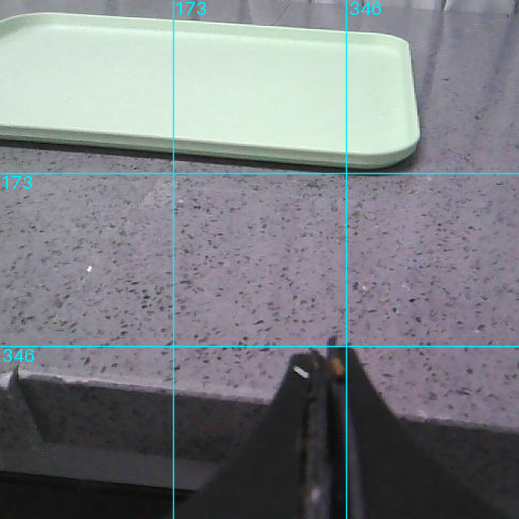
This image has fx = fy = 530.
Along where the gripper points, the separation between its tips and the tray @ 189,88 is thirty-one centimetres.
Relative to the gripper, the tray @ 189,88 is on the left.
